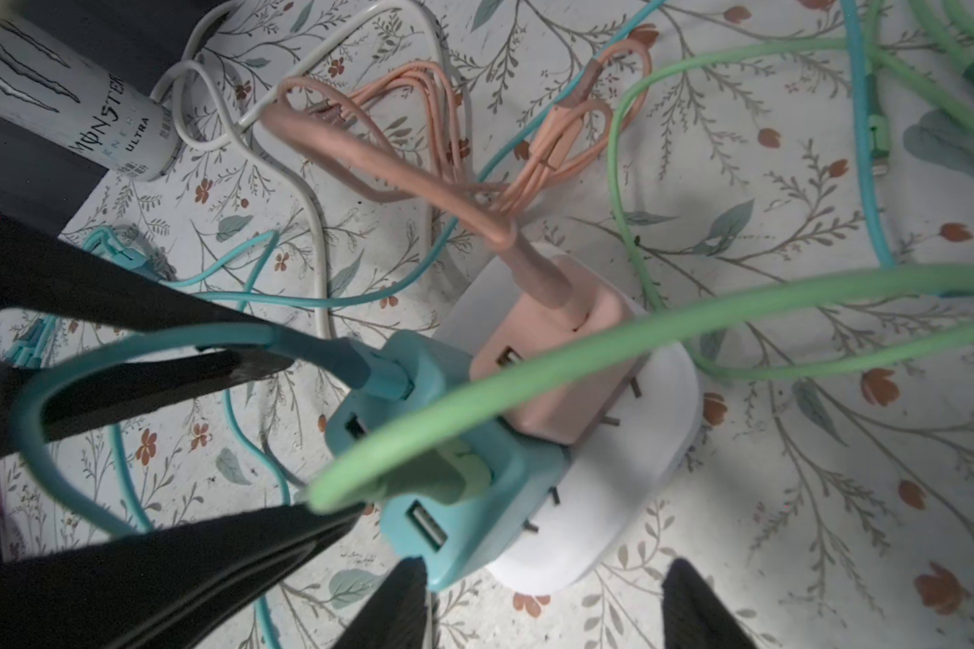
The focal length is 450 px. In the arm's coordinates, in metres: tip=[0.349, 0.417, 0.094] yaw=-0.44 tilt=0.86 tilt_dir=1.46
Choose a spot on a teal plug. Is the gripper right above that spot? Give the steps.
Teal plug: at (462, 498)
Where the gripper would land: (598, 553)
Gap right in the picture ≈ -0.014 m
Gap up in the picture ≈ 0.016 m
Picture right, in the arm's axes = (cos(yaw), sin(yaw)) = (cos(-0.44), sin(-0.44)) = (0.905, -0.426)
Picture up, in the arm's axes = (-sin(yaw), cos(yaw)) = (0.426, 0.905)
Move = gap right * picture right + gap up * picture up = -0.014 * (0.905, -0.426) + 0.016 * (0.426, 0.905) = (-0.006, 0.020) m
Goal = tip + move = (0.349, 0.417) + (-0.006, 0.020) = (0.343, 0.437) m
Length of the move = sqrt((-0.006)^2 + 0.020^2) = 0.021 m
Lined up (within 0.02 m)? 0.021 >= 0.02, so no
